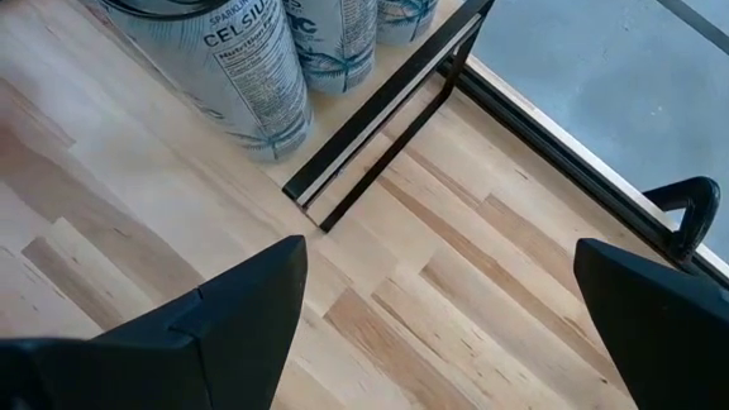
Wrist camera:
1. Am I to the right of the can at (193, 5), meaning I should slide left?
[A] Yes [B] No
A
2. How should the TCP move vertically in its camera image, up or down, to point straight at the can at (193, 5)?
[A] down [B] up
B
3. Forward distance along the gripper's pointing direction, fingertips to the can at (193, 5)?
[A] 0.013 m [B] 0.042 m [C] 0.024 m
B
